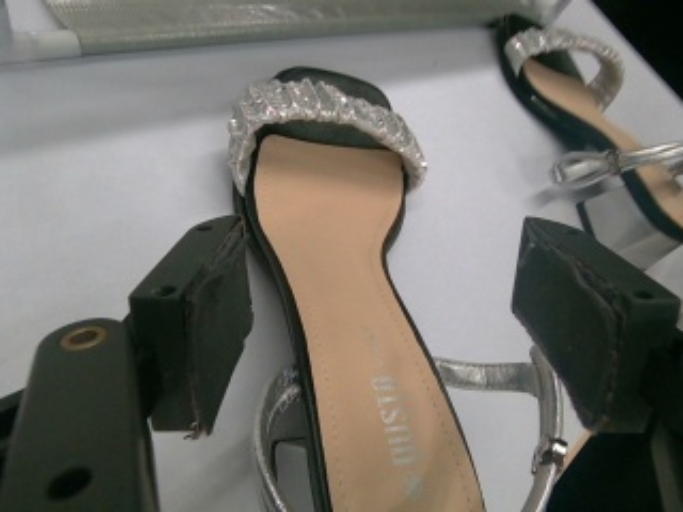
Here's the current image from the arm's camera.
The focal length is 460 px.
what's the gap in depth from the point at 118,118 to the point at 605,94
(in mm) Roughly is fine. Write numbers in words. one hundred seventy-nine millimetres
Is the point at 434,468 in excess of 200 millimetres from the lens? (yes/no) no
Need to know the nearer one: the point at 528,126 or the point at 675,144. the point at 675,144
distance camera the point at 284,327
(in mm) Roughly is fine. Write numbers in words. one hundred ninety-two millimetres
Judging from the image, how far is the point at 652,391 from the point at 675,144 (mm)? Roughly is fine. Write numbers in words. two hundred sixty-four millimetres
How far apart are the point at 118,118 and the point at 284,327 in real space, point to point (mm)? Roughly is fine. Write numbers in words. one hundred eighteen millimetres
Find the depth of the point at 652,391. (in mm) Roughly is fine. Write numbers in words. seventy-one millimetres
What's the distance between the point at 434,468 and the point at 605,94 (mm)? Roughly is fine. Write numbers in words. three hundred seventy-three millimetres
